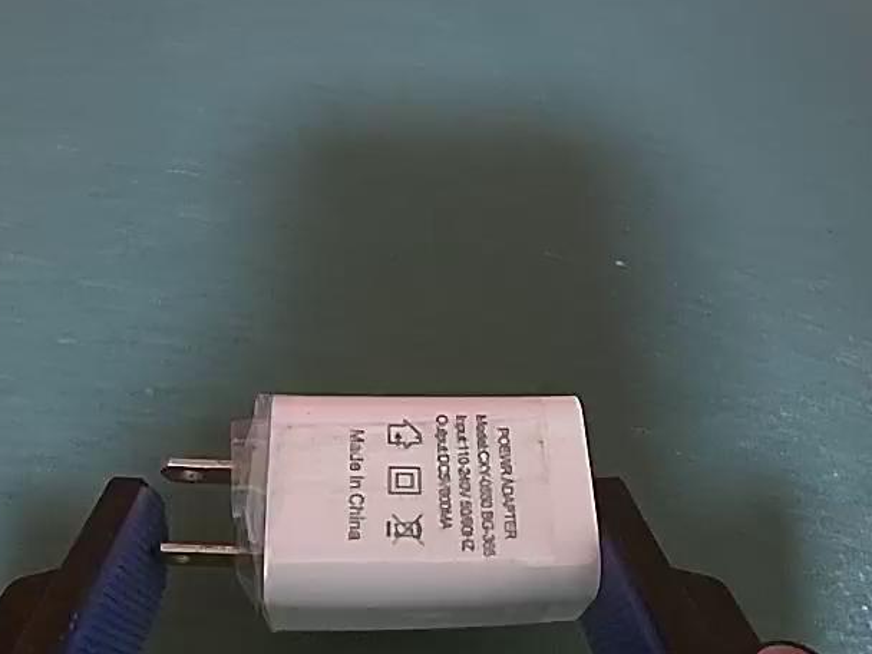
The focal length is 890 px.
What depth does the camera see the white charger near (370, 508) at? around 109 millimeters
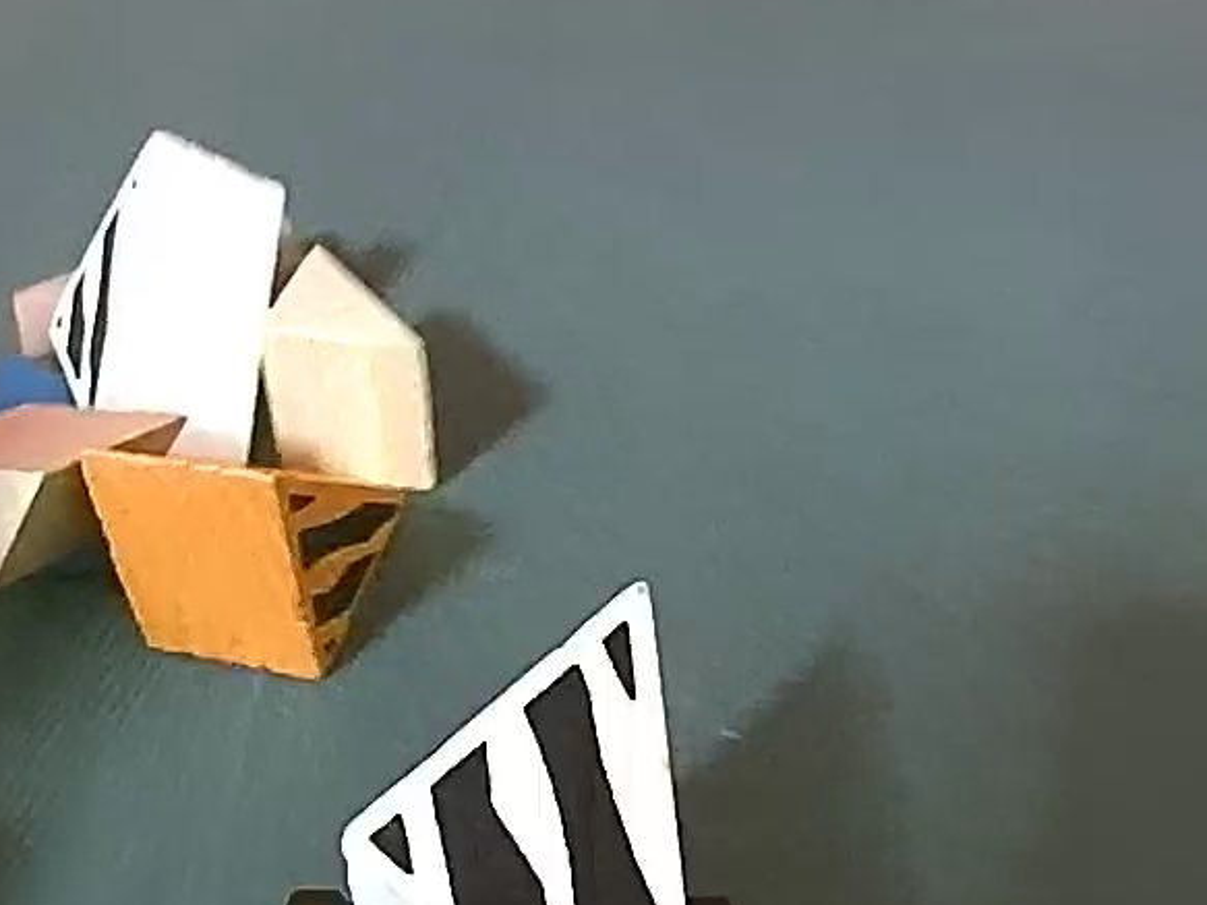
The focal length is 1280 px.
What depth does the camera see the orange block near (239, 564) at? around 172 millimeters
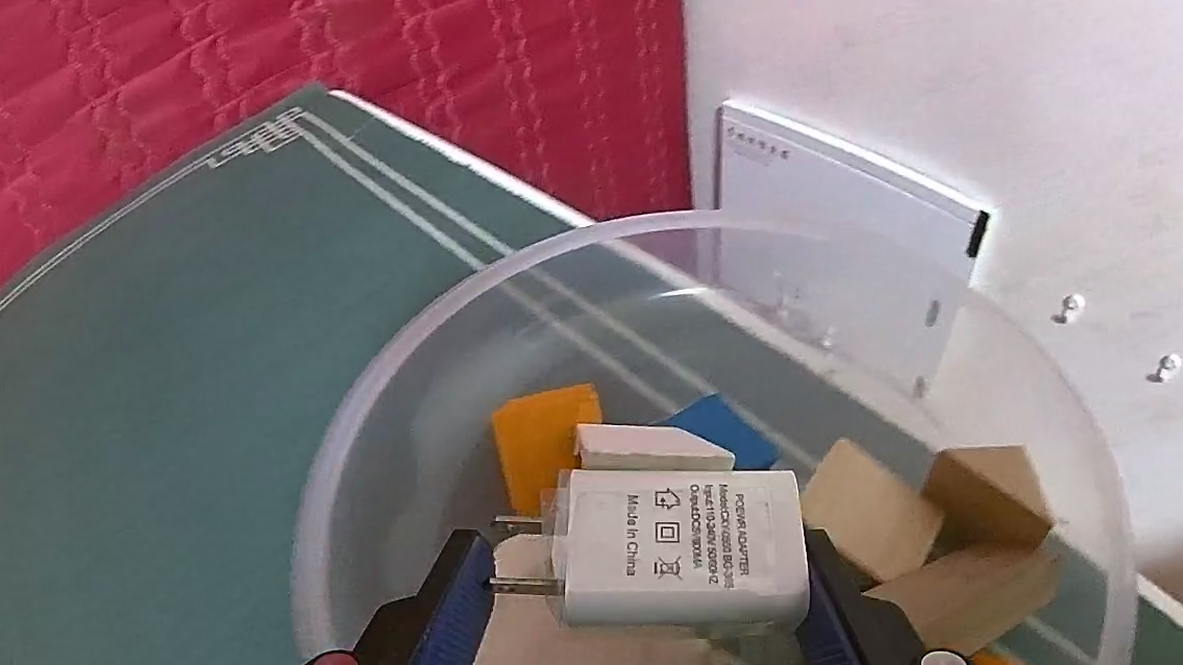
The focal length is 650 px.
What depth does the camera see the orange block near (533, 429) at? around 184 millimeters
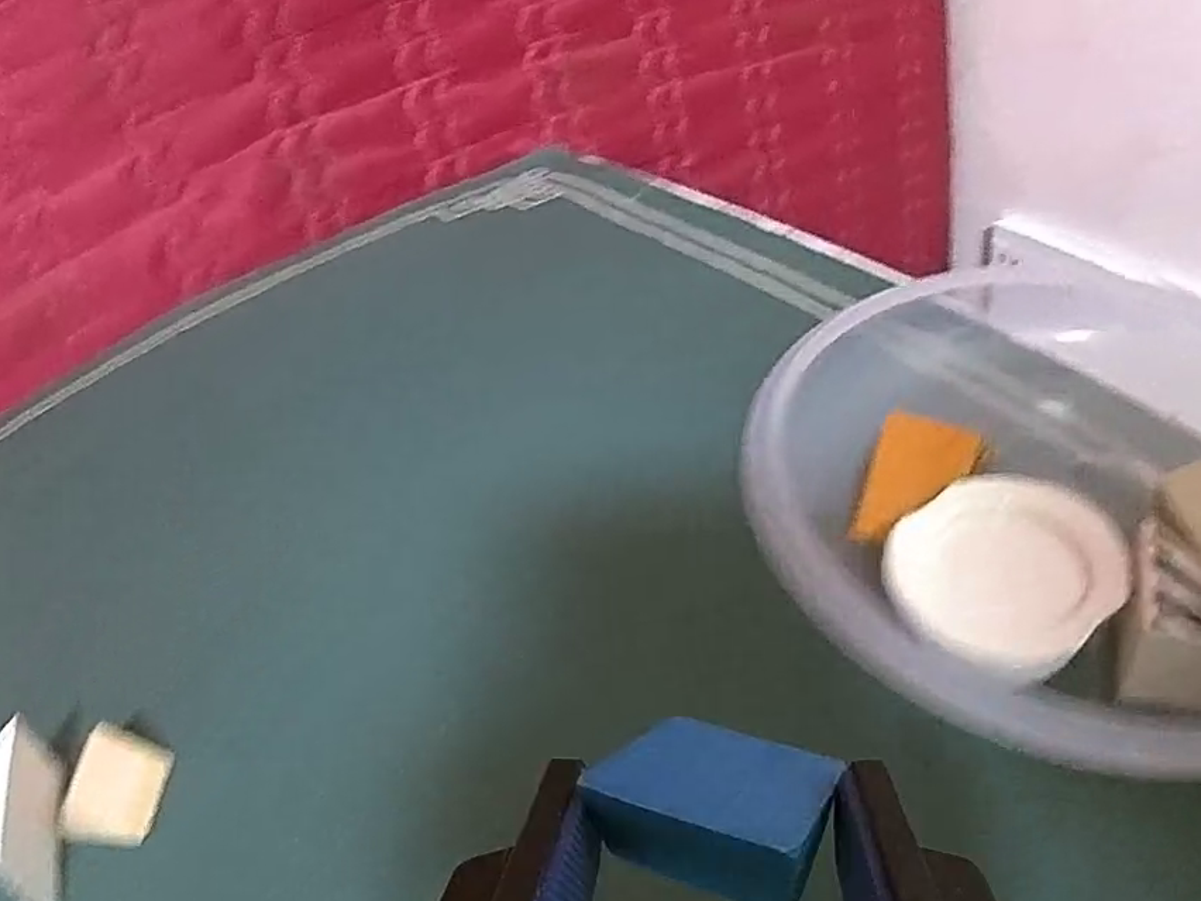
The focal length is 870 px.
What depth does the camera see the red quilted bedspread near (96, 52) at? around 380 millimeters
